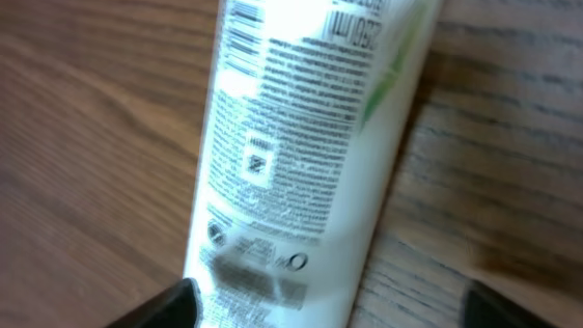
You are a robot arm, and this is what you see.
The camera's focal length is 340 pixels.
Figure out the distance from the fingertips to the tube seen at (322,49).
6.6 cm
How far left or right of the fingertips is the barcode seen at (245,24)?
left: 1.8 cm
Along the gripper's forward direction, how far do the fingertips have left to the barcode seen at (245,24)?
0.7 cm
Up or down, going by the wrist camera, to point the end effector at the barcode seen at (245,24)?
up
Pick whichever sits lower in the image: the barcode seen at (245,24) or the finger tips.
the finger tips
